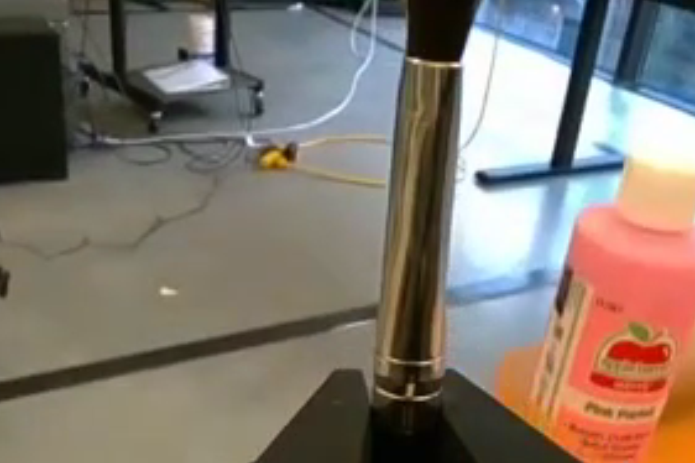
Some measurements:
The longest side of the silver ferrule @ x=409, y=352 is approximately 0.039 metres.
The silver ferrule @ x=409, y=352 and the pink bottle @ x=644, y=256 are 0.212 metres apart.
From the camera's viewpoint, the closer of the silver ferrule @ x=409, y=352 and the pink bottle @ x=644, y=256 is the silver ferrule.
